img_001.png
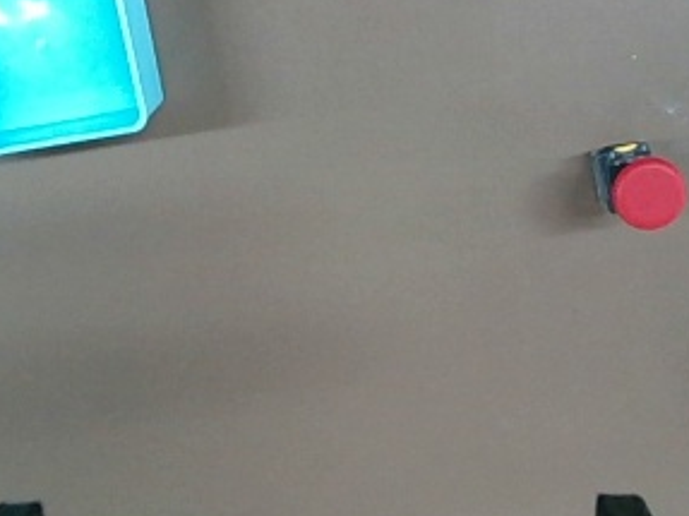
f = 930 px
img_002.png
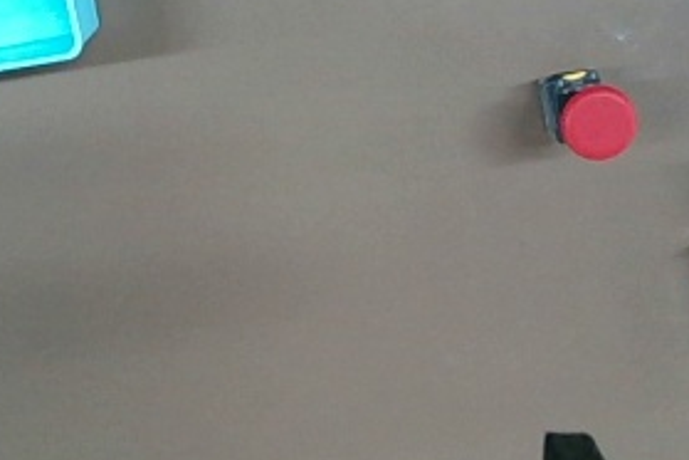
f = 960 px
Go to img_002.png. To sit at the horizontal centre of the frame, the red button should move left.
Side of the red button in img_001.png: right.
